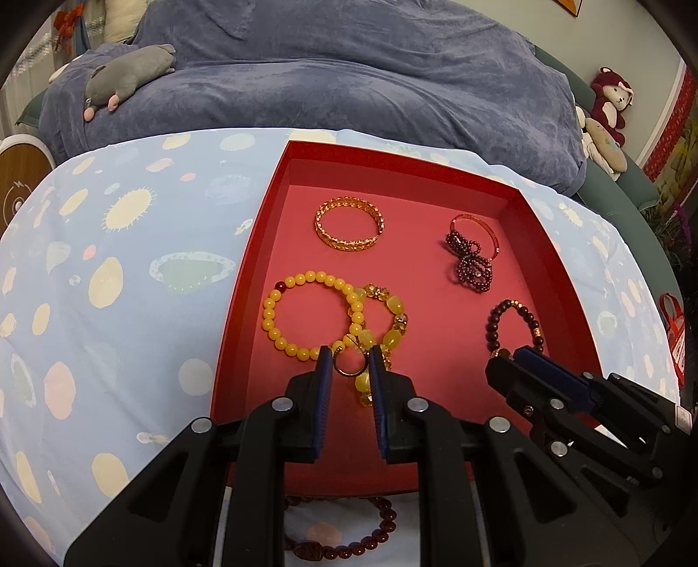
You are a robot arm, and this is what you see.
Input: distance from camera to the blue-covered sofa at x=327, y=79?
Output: 62.0 cm.
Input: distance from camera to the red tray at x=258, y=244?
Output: 15.0 cm.
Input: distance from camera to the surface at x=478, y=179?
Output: 23.0 cm.
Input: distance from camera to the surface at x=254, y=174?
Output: 24.7 cm.
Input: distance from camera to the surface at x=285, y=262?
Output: 18.9 cm.
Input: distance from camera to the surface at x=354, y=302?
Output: 16.4 cm.
